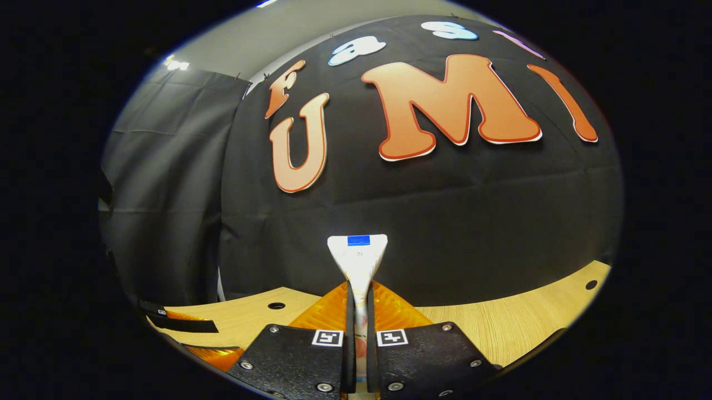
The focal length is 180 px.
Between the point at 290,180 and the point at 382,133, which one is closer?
the point at 382,133

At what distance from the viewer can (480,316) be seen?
0.721 feet

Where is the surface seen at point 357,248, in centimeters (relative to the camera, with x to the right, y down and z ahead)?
(0.0, 4.0, 14.2)

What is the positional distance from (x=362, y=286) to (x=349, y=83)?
525 mm

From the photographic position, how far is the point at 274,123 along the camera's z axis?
553 mm

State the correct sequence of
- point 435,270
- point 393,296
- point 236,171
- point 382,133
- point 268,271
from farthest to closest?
1. point 236,171
2. point 268,271
3. point 382,133
4. point 435,270
5. point 393,296

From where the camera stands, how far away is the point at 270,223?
552 mm

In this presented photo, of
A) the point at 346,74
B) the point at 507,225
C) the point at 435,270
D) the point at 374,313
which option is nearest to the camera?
the point at 374,313

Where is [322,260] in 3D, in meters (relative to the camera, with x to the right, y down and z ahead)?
(-0.095, 0.164, 0.443)

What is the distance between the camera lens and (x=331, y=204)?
420 mm

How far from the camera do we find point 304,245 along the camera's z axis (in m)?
0.471

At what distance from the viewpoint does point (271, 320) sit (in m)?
0.304

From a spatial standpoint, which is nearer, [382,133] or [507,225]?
[507,225]

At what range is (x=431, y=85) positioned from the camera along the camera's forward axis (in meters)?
0.271

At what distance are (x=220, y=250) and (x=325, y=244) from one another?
545 mm

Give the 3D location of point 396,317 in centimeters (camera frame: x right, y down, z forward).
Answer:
(2.2, 7.4, 8.2)

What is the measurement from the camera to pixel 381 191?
357mm

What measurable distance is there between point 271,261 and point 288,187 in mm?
311

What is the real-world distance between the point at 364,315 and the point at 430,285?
0.937ft

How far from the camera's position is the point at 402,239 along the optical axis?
1.113ft

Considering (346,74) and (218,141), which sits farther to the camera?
(218,141)

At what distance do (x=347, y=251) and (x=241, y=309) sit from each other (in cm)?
46.8

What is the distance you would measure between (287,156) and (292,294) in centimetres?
50.0
